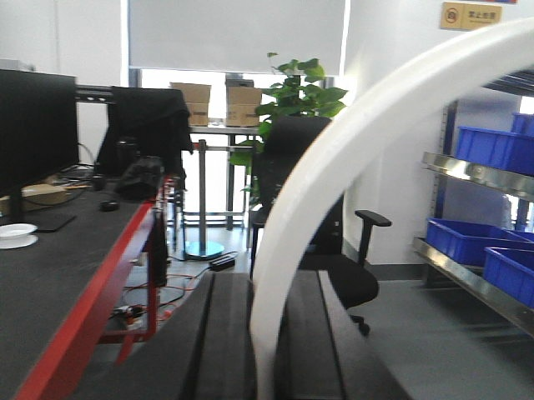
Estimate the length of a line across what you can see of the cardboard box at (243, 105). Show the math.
True size ≈ 25.2 cm
Edges: (243, 126), (244, 88)
Apparent size = √((244 − 243)² + (126 − 88)²) = 38 px
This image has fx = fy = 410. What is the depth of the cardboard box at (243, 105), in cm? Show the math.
Distance = focal length × true size ÷ apparent size = 410 × 25.2 ÷ 38 = 271.9 cm
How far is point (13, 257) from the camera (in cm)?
99.2
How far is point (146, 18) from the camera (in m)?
3.002
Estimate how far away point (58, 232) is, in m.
1.163
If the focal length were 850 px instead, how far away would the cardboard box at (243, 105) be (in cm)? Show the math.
Distance = focal length × true size ÷ apparent size = 850 × 25.2 ÷ 38 = 563.7 cm
